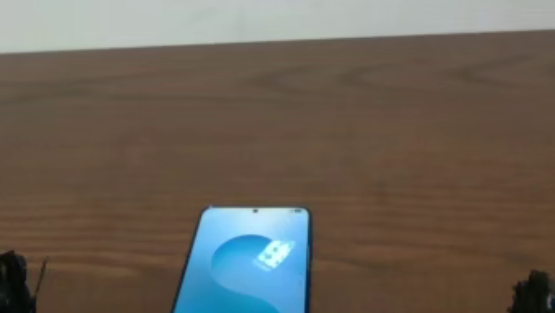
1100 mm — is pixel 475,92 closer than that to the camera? yep
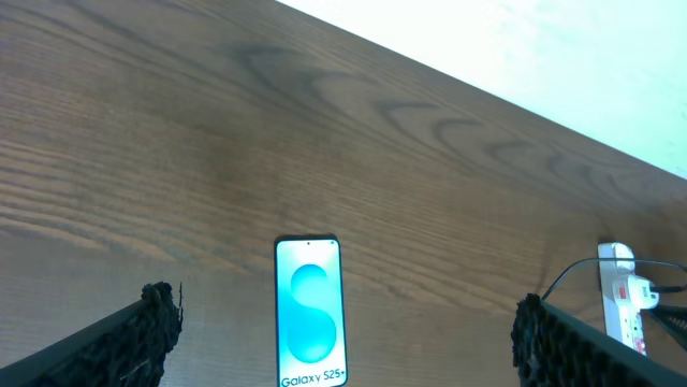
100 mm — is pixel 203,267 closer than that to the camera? nope
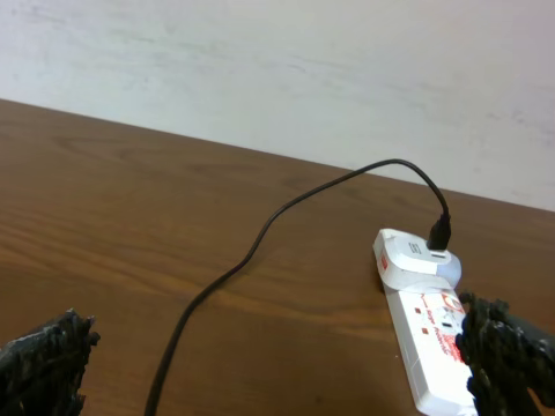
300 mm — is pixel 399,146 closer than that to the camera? nope
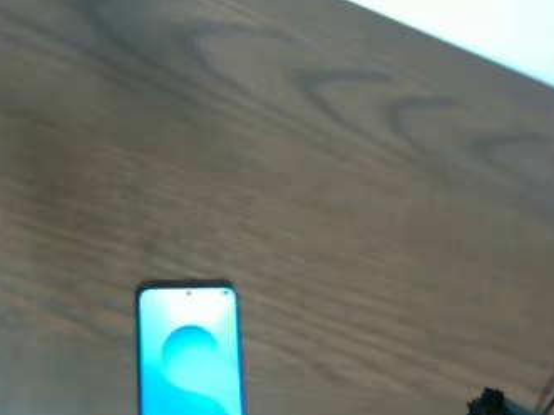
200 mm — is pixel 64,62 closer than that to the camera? nope
